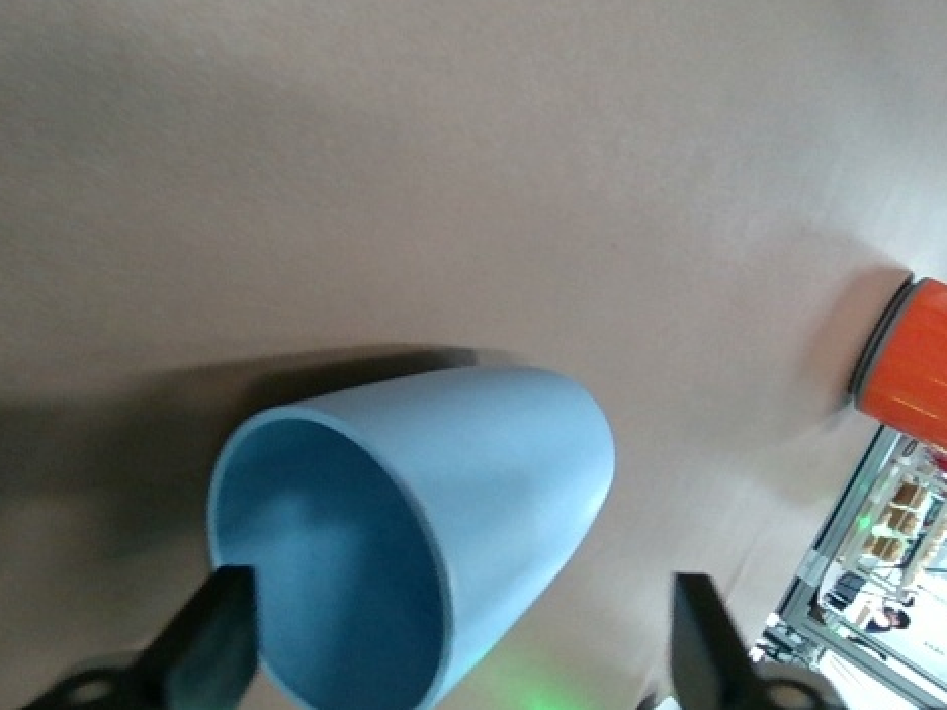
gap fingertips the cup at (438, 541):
2.3 cm.
